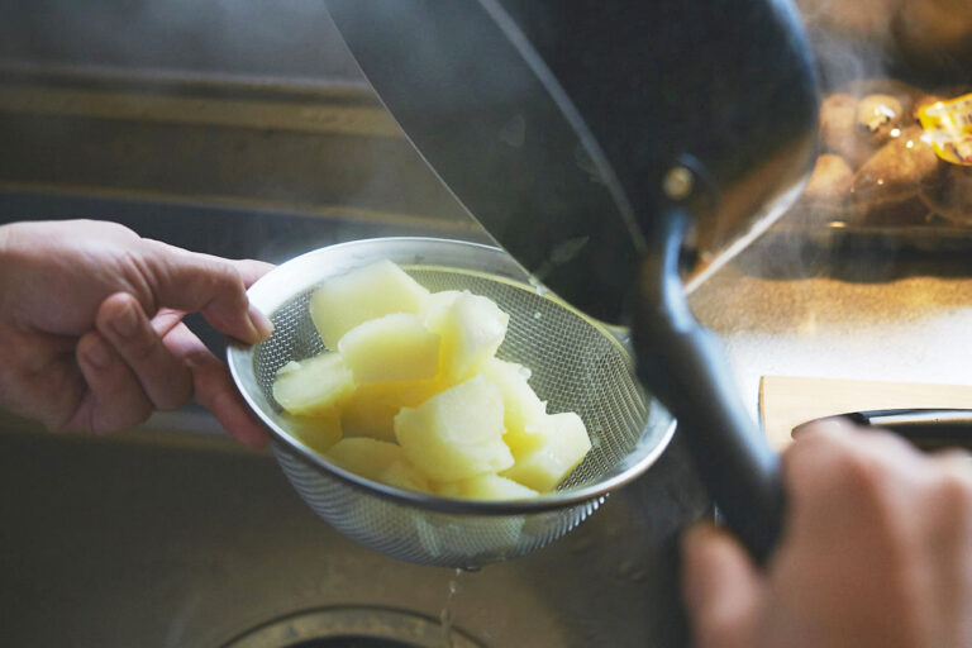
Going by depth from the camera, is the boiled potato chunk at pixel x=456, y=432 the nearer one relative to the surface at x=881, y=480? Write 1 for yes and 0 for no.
0

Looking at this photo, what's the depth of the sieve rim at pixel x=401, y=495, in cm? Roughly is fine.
The camera is 46 cm from the sieve rim at pixel x=401, y=495.

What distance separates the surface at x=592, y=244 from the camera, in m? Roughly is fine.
0.46 m or so.

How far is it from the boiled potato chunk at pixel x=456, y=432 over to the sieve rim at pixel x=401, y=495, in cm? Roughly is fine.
About 5 cm, straight-line.

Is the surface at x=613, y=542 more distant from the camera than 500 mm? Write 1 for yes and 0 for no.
1

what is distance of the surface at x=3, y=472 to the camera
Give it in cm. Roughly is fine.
That's 67 cm.

